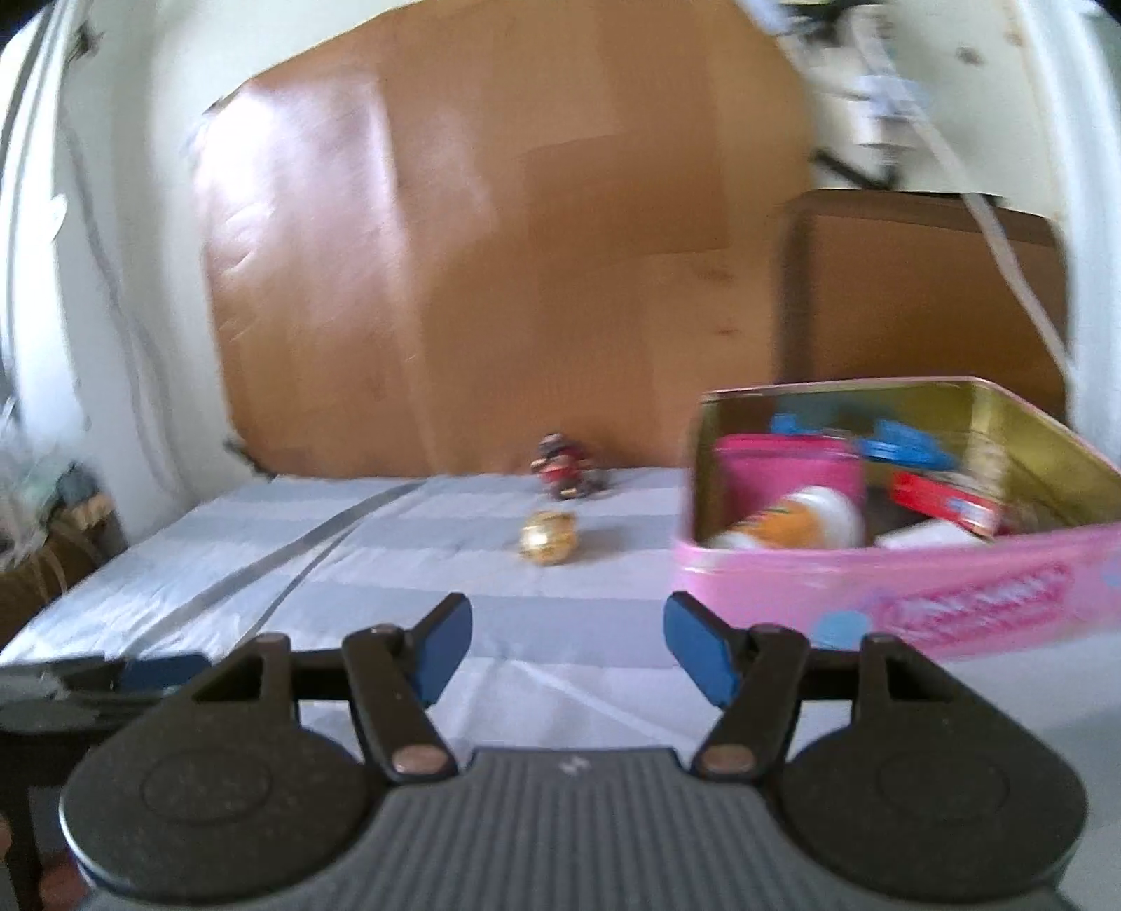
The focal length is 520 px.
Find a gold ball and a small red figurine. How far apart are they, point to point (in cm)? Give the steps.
Gold ball: at (548, 537), depth ≈ 34.9 cm
Small red figurine: at (565, 470), depth ≈ 47.5 cm
Difference in the image plane ≈ 4.7 cm
Depth difference = 47.5 − 34.9 = 12.6 cm
Total distance = √(difference in the image plane² + depth difference²) = √(4.7² + 12.6²) = 13.4 cm
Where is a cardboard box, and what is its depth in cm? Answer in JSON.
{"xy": [925, 295], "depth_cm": 38.3}
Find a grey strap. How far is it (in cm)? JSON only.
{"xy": [272, 563], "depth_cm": 41.4}
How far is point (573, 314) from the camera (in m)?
0.48
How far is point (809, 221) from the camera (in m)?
0.39
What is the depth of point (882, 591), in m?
0.19
